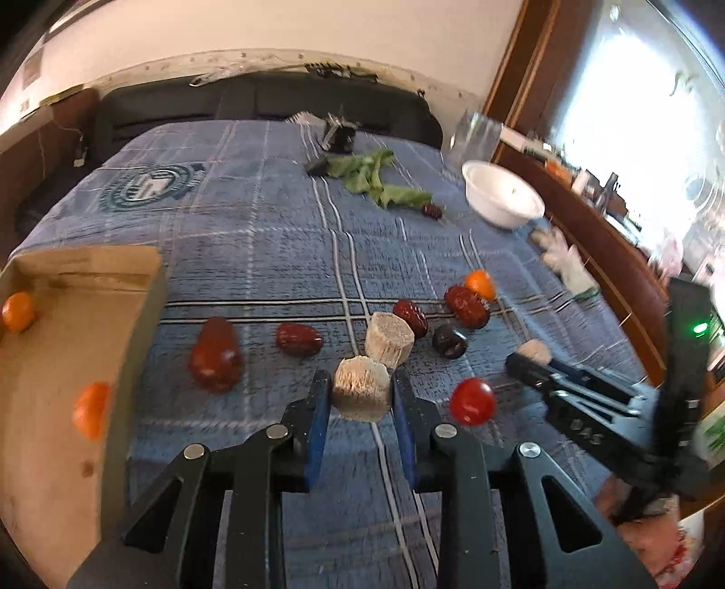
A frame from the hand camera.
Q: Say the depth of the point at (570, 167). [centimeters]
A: About 76.7 cm.
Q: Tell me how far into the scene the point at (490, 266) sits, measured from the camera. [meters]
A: 0.292 m from the camera.
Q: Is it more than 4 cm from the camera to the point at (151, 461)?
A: Yep
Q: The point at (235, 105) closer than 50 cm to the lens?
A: Nope
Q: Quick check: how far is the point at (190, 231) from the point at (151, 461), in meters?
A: Looks like 0.181 m.
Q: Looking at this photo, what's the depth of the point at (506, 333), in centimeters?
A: Estimated at 23.1 cm.
